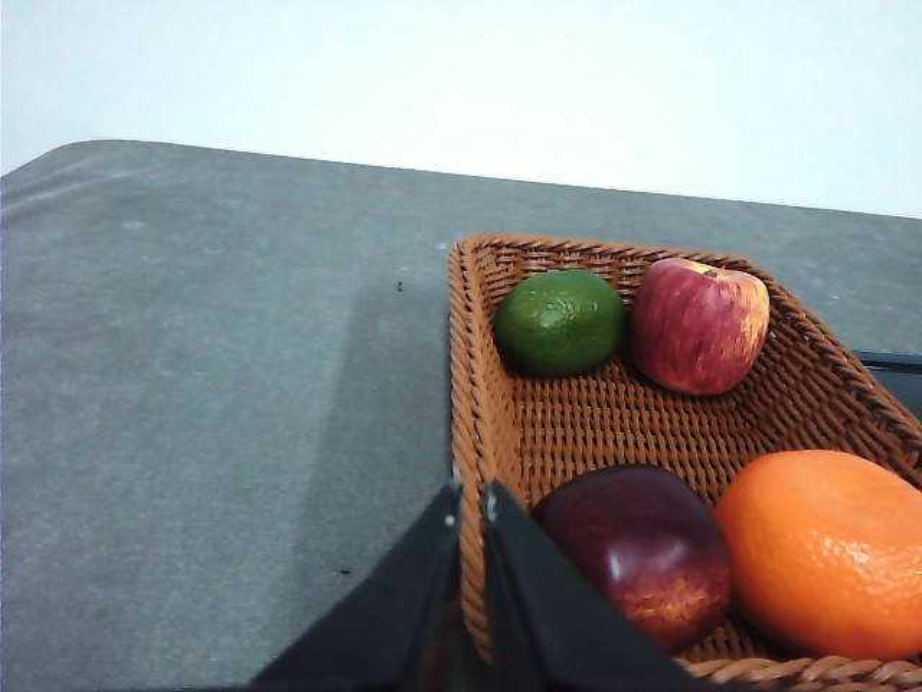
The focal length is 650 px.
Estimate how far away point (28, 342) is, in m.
0.36
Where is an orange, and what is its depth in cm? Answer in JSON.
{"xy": [821, 525], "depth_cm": 20.9}
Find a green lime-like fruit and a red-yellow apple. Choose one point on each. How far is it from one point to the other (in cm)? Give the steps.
Green lime-like fruit: at (558, 323), depth ≈ 33.6 cm
Red-yellow apple: at (699, 317), depth ≈ 33.0 cm
Gap in the image plane ≈ 7.0 cm
Depth gap = 33.6 − 33.0 = 0.6 cm
Distance = √(gap in the image plane² + depth gap²) = √(7.0² + 0.6²) = 7.0 cm
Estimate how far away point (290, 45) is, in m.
0.65
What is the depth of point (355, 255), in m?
0.51
